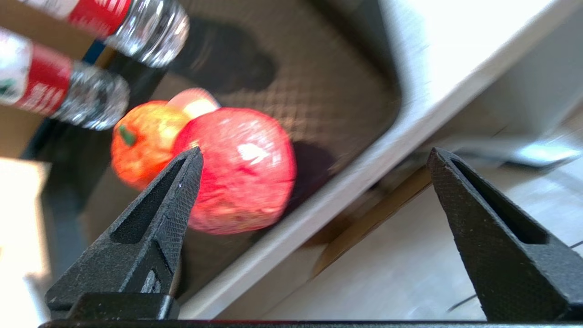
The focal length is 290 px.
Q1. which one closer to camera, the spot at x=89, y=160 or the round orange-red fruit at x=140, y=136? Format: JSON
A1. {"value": "round orange-red fruit at x=140, y=136"}

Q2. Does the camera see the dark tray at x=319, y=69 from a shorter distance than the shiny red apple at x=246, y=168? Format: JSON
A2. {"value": false}

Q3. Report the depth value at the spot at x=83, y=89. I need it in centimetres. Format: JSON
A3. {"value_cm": 30.9}

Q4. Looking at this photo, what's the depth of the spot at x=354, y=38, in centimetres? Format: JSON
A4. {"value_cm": 21.1}

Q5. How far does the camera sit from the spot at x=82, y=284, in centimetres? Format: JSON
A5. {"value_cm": 6.4}

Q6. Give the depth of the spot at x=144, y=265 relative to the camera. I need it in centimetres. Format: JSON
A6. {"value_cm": 7.3}

